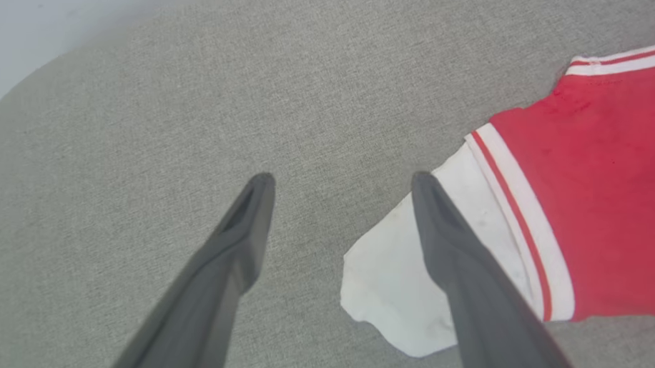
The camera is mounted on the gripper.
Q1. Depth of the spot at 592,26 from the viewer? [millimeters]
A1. 216 mm

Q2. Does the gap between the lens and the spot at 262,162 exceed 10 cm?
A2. Yep

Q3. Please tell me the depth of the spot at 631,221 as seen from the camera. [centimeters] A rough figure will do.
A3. 17 cm

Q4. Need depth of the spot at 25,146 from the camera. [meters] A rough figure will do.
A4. 0.30 m

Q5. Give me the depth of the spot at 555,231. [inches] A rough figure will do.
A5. 7 in

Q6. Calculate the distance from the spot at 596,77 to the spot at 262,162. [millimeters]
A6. 225 mm

